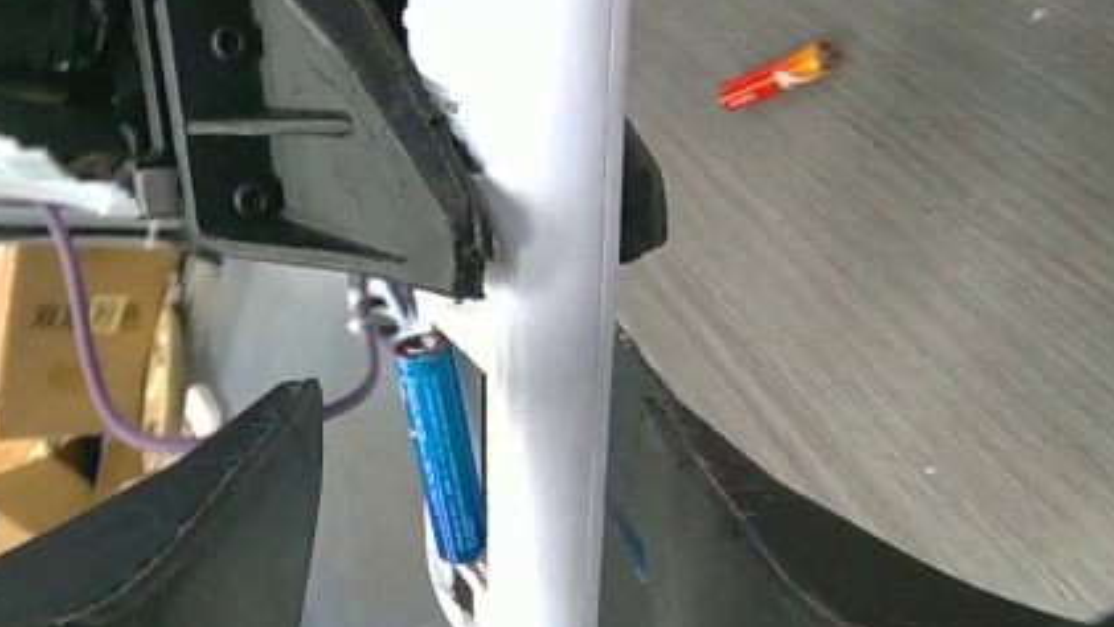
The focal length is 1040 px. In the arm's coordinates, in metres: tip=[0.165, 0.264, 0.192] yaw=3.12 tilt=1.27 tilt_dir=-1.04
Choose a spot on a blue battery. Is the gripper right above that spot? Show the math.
Blue battery: pixel (429, 382)
Spot straight below the gripper: (566, 405)
Offset right in the picture ≈ -0.027 m
Offset up in the picture ≈ 0.002 m
Picture right, in the arm's axes = (cos(yaw), sin(yaw)) = (cos(3.12), sin(3.12)) = (-1.000, 0.022)
Picture up, in the arm's axes = (-sin(yaw), cos(yaw)) = (-0.022, -1.000)
Move = offset right × picture right + offset up × picture up = -0.027 × (-1.000, 0.022) + 0.002 × (-0.022, -1.000) = (0.027, -0.003) m
New position = tip + move = (0.165, 0.264) + (0.027, -0.003) = (0.192, 0.261) m
Distance to move = √(0.027² + (-0.003)²) = 0.027 m
Lined up (within 0.02 m)? 0.027 ≥ 0.02, so no
